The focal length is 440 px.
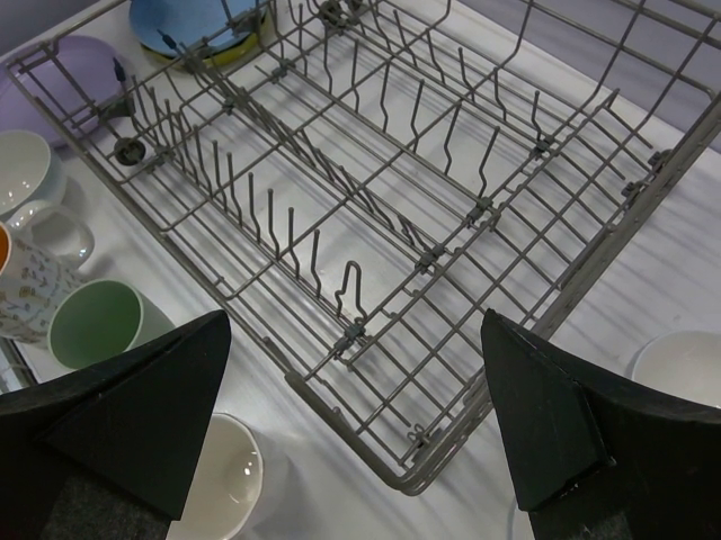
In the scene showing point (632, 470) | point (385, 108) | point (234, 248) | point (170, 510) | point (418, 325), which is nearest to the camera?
point (632, 470)

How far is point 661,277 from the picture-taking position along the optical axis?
17.24 inches

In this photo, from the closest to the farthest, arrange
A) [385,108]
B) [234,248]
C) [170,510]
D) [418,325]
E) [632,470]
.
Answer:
[632,470], [170,510], [418,325], [234,248], [385,108]

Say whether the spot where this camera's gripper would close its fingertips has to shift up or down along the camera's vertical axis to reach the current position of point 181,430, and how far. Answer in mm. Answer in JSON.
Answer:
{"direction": "down", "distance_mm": 24}

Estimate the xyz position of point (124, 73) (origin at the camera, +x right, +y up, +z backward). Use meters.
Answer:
(-0.328, 0.260, -0.586)

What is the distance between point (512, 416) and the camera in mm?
118

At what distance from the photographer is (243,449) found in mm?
365

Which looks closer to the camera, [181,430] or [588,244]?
[181,430]

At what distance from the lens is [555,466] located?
90 millimetres

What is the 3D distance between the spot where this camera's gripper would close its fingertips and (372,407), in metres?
0.275

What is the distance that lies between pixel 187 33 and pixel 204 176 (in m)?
0.272

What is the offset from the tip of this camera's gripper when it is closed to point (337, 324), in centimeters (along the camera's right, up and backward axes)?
(-2.6, -3.7, -28.5)

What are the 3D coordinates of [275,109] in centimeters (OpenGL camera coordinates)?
(-12.0, 20.1, -55.9)

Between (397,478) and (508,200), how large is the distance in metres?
0.305

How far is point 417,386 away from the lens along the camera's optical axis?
395 mm

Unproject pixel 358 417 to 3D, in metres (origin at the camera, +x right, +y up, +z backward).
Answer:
(-0.009, -0.126, -0.372)

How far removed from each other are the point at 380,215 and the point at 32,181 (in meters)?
0.414

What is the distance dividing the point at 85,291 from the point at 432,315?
0.997ft

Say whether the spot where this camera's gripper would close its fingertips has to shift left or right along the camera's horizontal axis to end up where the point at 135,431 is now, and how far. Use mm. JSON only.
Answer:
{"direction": "left", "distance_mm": 44}

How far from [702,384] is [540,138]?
28.8 centimetres

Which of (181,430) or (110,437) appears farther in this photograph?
(181,430)

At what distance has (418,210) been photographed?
479 mm

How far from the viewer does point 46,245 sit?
0.499m

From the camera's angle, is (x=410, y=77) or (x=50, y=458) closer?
(x=50, y=458)

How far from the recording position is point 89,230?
1.521ft

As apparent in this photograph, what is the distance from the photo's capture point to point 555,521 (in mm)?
90
